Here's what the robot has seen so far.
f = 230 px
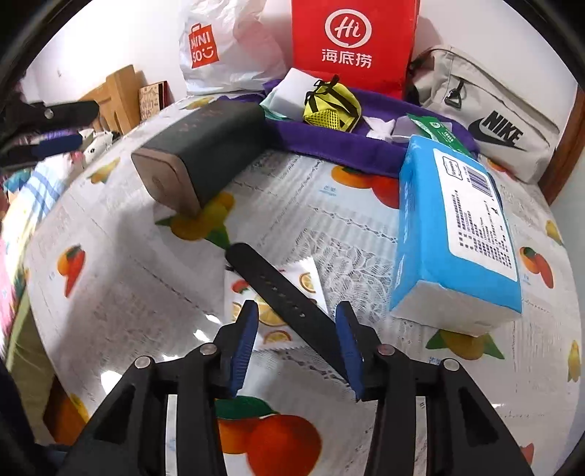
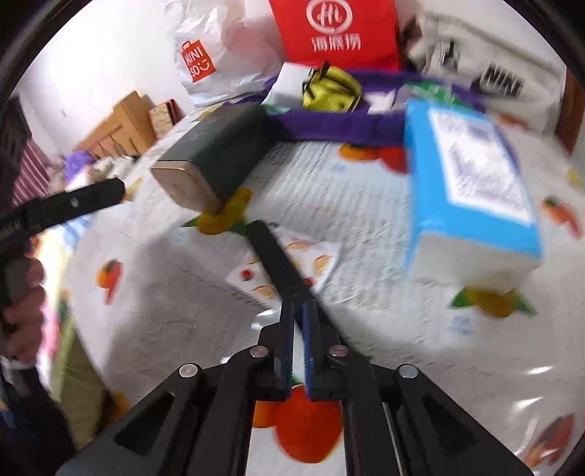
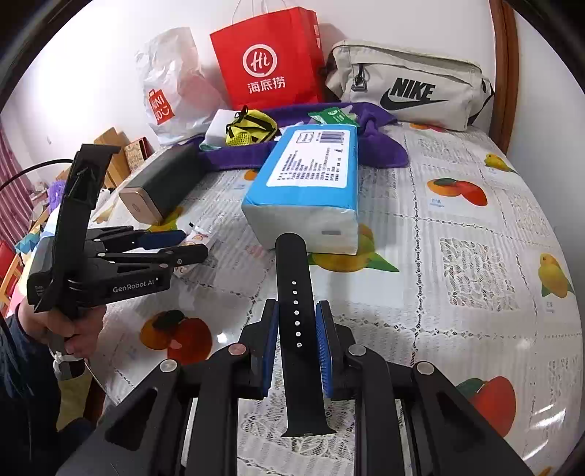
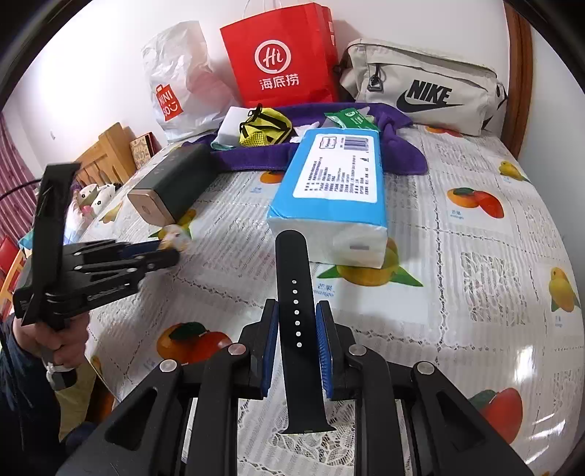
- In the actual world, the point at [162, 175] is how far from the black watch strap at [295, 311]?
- ~25.4 centimetres
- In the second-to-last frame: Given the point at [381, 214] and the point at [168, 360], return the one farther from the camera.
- I think the point at [381, 214].
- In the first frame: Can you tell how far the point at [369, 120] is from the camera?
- Estimated at 27.6 centimetres.
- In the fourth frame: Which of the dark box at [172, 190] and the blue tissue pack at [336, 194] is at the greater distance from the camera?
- The dark box is the farther one.
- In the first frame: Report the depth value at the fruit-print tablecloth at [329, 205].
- It's roughly 19.6 centimetres from the lens.
